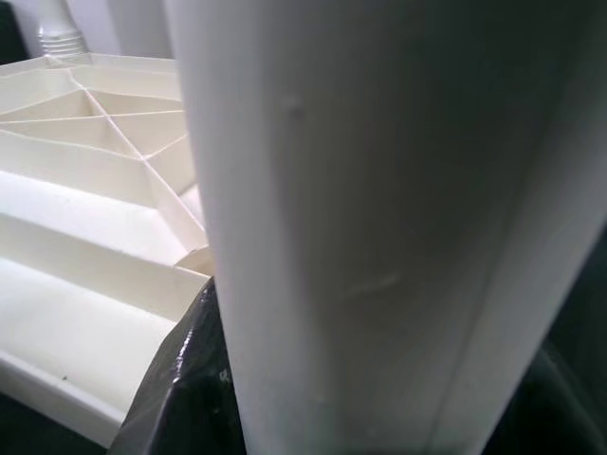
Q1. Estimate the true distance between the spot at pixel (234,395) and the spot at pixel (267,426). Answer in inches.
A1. 0.3 in

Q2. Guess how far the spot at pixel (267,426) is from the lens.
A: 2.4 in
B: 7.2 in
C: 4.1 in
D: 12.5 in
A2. A

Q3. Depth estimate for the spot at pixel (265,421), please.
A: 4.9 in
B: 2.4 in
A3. B

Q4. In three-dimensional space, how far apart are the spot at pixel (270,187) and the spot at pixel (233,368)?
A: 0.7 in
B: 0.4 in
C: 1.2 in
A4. C

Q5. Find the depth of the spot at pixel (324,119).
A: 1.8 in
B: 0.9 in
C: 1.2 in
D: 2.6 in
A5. A

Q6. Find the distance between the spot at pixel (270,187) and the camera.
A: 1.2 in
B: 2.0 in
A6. B

